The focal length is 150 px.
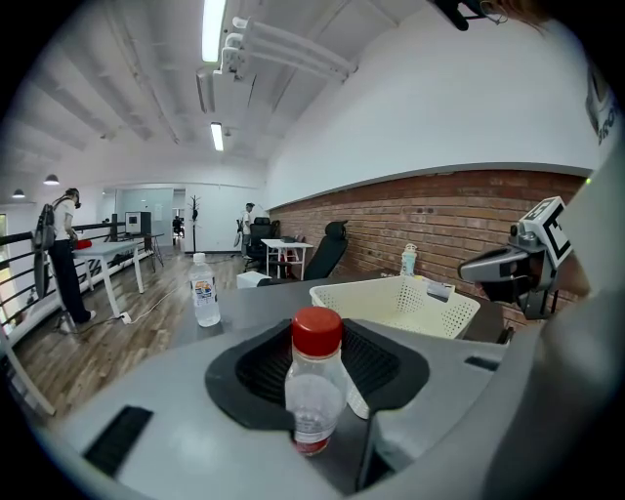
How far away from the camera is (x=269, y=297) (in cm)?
55.4

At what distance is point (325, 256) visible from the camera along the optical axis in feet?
4.340

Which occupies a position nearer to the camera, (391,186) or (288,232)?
(391,186)

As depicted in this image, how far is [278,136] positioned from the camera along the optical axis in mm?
2971

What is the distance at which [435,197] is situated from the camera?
74.7cm

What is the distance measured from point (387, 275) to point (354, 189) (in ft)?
2.976

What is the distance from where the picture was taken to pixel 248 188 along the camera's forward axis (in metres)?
4.265

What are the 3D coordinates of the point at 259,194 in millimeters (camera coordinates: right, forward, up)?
(-1762, 4469, 1731)

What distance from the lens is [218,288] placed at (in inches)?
80.59

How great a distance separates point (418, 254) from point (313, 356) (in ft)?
3.442

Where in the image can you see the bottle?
(313, 387)

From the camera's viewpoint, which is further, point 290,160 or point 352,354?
point 290,160

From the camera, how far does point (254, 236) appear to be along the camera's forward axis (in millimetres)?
3007

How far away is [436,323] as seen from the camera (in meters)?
0.328

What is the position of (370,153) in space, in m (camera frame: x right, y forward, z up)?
(0.445, 1.005, 0.743)

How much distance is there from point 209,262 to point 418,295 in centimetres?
406.4

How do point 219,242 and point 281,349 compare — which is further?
point 219,242
